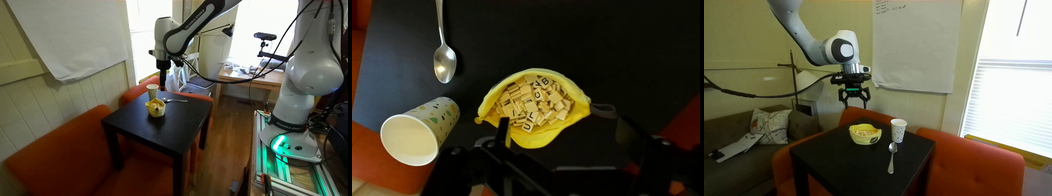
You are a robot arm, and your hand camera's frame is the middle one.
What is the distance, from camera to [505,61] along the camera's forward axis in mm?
347

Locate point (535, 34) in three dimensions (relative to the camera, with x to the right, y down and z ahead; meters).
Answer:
(0.015, -0.107, 0.325)

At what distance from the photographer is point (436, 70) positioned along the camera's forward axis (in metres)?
0.35

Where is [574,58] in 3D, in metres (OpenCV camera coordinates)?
(0.079, -0.067, 0.332)

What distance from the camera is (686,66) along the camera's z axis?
0.32 meters

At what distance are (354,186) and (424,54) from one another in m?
0.55

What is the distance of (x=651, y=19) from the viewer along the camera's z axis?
0.30m

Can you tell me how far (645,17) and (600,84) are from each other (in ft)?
0.39

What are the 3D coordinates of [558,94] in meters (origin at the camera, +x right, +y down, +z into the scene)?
(0.050, -0.009, 0.322)

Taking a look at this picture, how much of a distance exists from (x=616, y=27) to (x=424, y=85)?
0.35 m

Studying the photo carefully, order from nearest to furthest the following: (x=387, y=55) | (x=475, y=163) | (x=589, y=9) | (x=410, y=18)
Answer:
(x=475, y=163) → (x=589, y=9) → (x=410, y=18) → (x=387, y=55)

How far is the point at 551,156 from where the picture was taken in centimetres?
41.4

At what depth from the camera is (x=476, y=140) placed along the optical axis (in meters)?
0.41

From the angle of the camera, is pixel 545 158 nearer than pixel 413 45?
No

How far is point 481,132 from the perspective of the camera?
0.41m

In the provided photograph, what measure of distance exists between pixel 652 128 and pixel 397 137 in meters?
0.43

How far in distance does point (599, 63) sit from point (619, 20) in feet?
0.23

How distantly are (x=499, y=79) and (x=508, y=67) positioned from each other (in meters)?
0.03

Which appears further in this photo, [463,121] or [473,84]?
[463,121]

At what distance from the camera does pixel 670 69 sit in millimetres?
321

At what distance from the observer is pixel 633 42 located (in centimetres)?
31.3

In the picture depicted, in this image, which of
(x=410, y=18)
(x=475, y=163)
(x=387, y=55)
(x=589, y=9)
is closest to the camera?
(x=475, y=163)

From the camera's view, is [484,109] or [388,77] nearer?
[484,109]
